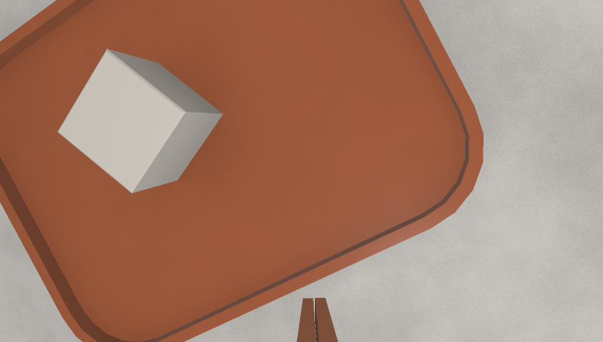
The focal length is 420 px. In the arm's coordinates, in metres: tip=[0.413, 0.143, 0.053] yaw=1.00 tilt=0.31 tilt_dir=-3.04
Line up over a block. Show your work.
Block: pixel (139, 121)
Going straight down, the gripper lands at: (327, 271)
Offset right in the picture ≈ -0.068 m
Offset up in the picture ≈ 0.072 m
Picture right, in the arm's axes = (cos(yaw), sin(yaw)) = (cos(1.00), sin(1.00)) = (0.540, 0.841)
Picture up, in the arm's axes = (-sin(yaw), cos(yaw)) = (-0.841, 0.540)
Move = offset right × picture right + offset up × picture up = -0.068 × (0.540, 0.841) + 0.072 × (-0.841, 0.540) = (-0.097, -0.018) m
Target = tip + move = (0.413, 0.143) + (-0.097, -0.018) = (0.316, 0.125) m
Length of the move = √((-0.097)² + (-0.018)²) = 0.099 m
Lined up before the move (within 0.02 m)? 0.099 ≥ 0.02, so no
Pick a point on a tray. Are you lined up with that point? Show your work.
Tray: pixel (268, 182)
Going straight down, the gripper lands at: (327, 271)
Offset right in the picture ≈ -0.028 m
Offset up in the picture ≈ 0.043 m
Picture right, in the arm's axes = (cos(yaw), sin(yaw)) = (cos(1.00), sin(1.00)) = (0.540, 0.841)
Picture up, in the arm's axes = (-sin(yaw), cos(yaw)) = (-0.841, 0.540)
Move = offset right × picture right + offset up × picture up = -0.028 × (0.540, 0.841) + 0.043 × (-0.841, 0.540) = (-0.051, 0.000) m
Target = tip + move = (0.413, 0.143) + (-0.051, 0.000) = (0.362, 0.143) m
Length of the move = √((-0.051)² + 0.000²) = 0.051 m
Lined up (within 0.02 m)? 0.051 ≥ 0.02, so no
